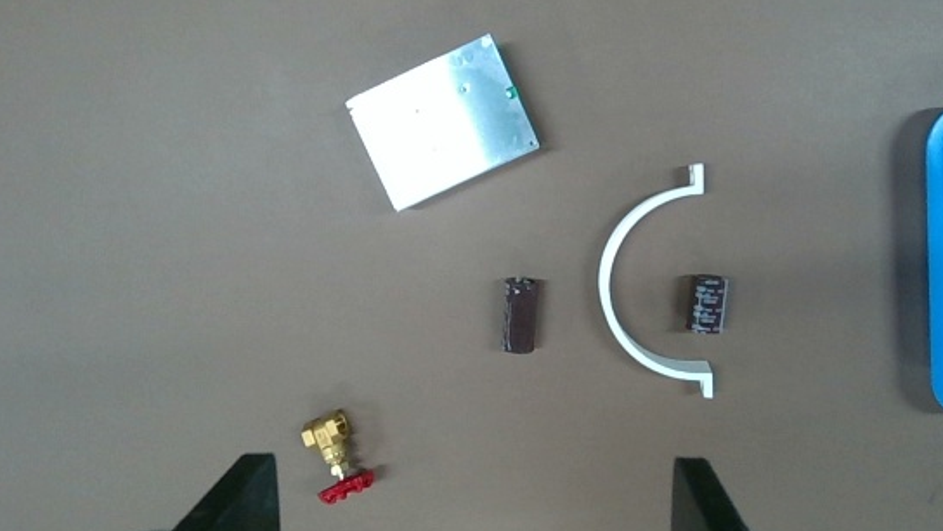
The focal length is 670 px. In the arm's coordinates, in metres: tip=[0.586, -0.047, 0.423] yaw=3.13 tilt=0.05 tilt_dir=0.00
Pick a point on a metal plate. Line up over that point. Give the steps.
Metal plate: at (448, 120)
Where the gripper would land: (531, 267)
Offset right in the picture ≈ -0.064 m
Offset up in the picture ≈ 0.125 m
Picture right, in the arm's axes = (cos(yaw), sin(yaw)) = (cos(3.13), sin(3.13)) = (-1.000, 0.012)
Picture up, in the arm's axes = (-sin(yaw), cos(yaw)) = (-0.012, -1.000)
Move = offset right × picture right + offset up × picture up = -0.064 × (-1.000, 0.012) + 0.125 × (-0.012, -1.000) = (0.062, -0.126) m
New position = tip + move = (0.586, -0.047) + (0.062, -0.126) = (0.648, -0.173) m
Length of the move = √(0.062² + (-0.126)²) = 0.140 m
Lined up before the move (within 0.02 m)? 0.140 ≥ 0.02, so no
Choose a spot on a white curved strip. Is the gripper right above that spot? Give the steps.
White curved strip: at (682, 370)
Where the gripper would land: (531, 267)
Offset right in the picture ≈ 0.128 m
Offset up in the picture ≈ -0.089 m
Picture right, in the arm's axes = (cos(yaw), sin(yaw)) = (cos(3.13), sin(3.13)) = (-1.000, 0.012)
Picture up, in the arm's axes = (-sin(yaw), cos(yaw)) = (-0.012, -1.000)
Move = offset right × picture right + offset up × picture up = 0.128 × (-1.000, 0.012) + (-0.089) × (-0.012, -1.000) = (-0.127, 0.091) m
New position = tip + move = (0.586, -0.047) + (-0.127, 0.091) = (0.459, 0.044) m
Length of the move = √((-0.127)² + 0.091²) = 0.156 m
Lined up (within 0.02 m)? 0.156 ≥ 0.02, so no
